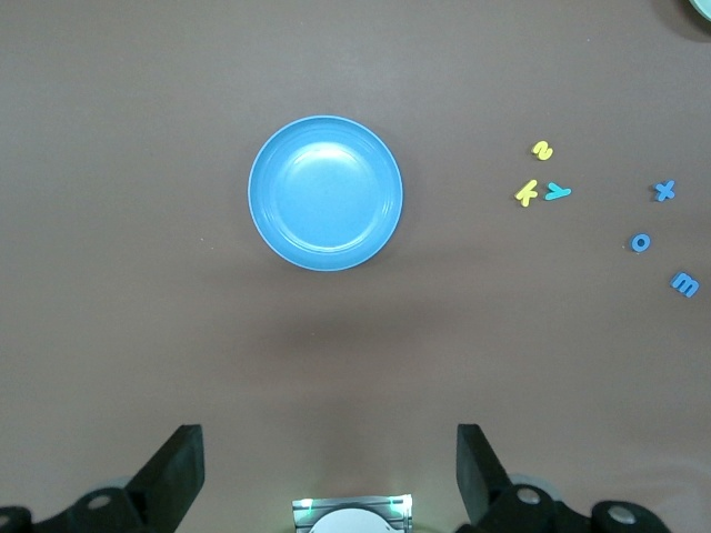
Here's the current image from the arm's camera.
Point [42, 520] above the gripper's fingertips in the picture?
no
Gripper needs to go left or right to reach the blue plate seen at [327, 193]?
left
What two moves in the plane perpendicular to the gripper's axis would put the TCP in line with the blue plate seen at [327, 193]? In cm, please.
left: 3.2, up: 12.9
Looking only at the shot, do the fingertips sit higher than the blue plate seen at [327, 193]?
no
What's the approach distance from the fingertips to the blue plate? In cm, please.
41.8
